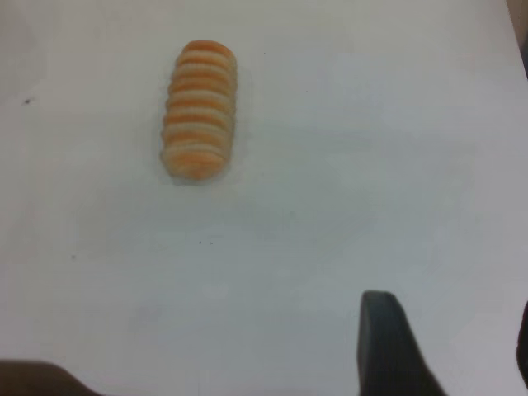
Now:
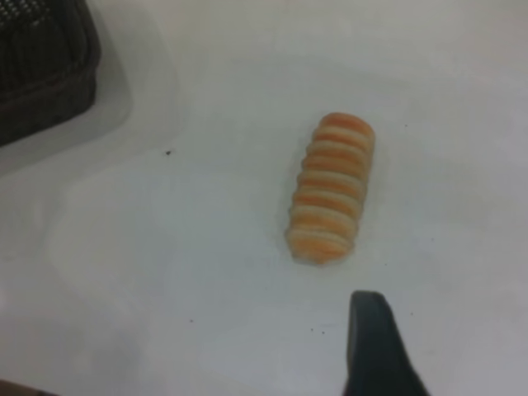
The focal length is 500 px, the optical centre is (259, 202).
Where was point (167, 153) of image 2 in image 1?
[26, 101]
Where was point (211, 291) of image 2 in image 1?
[91, 225]
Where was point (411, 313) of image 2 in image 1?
[290, 213]
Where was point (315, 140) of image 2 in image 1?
[178, 66]
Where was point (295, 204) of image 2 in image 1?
[166, 125]
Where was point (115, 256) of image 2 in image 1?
out of view
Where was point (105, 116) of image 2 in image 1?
out of view
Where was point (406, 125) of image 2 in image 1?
[264, 54]
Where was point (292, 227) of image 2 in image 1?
[166, 147]
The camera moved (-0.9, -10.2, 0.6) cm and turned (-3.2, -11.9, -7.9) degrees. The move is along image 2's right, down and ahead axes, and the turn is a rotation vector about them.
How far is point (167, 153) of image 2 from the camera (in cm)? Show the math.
Match in image 1: (26, 101)
Lens distortion: small
Corrected for the turn = (26, 101) rotated by (3.2, 11.9, 7.9) degrees = (157, 57)
Shift in y = 57 - 153 = -96 px
Pixels from centre = 57 - 202 = -145 px
Depth = (focal length × move down - pixels from centre × move ahead) / shift = (500 × (-10.2) - (-145) × 0.6) / (-96) = (-5100 - (-87)) / (-96) = -5013 / (-96) = 52.2 cm
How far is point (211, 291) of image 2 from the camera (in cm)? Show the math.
Match in image 1: (91, 225)
Lens distortion: small
Corrected for the turn = (91, 225) rotated by (3.2, 11.9, 7.9) degrees = (201, 181)
Shift in y = 181 - 291 = -110 px
Pixels from centre = 181 - 202 = -21 px
Depth = (focal length × move down - pixels from centre × move ahead) / shift = (500 × (-10.2) - (-21) × 0.6) / (-110) = (-5100 - (-12.6)) / (-110) = -5087.4 / (-110) = 46.2 cm
